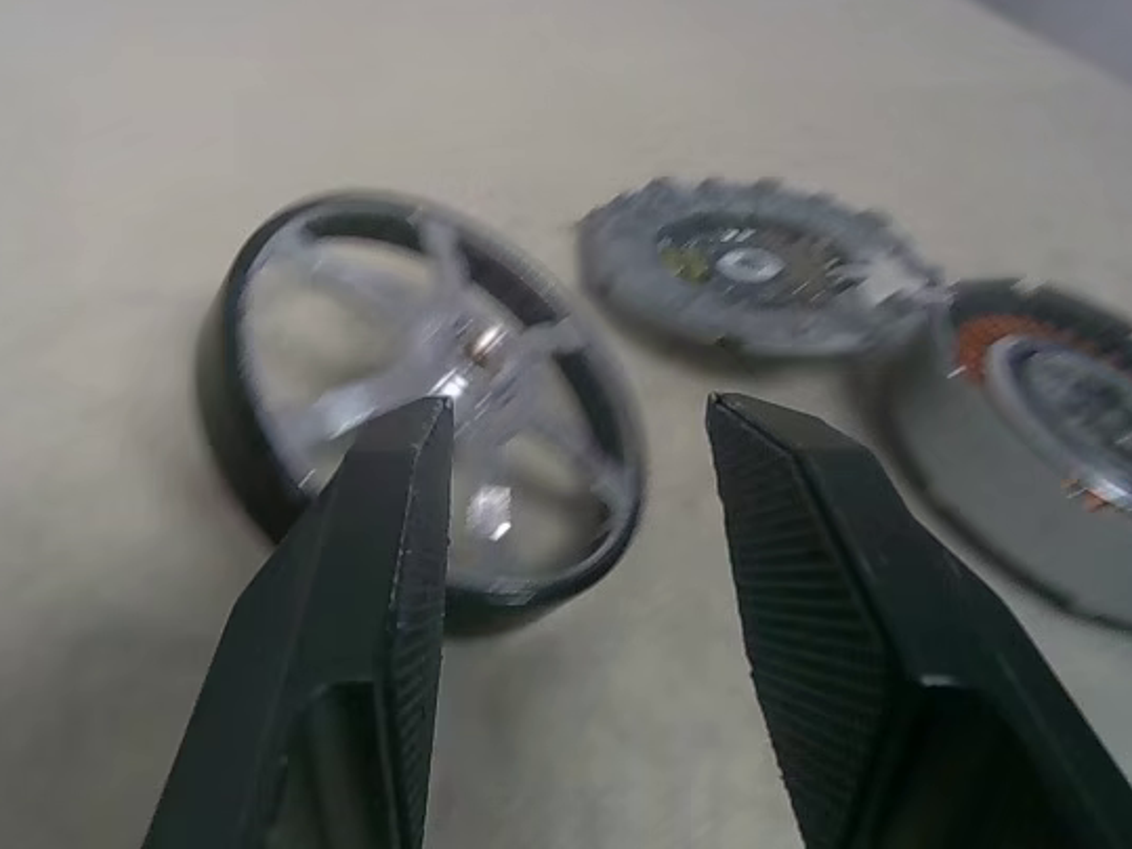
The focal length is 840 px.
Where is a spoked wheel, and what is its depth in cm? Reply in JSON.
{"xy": [374, 282], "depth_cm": 15.7}
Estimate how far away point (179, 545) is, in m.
0.135
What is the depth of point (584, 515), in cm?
16.0
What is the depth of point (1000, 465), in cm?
17.5
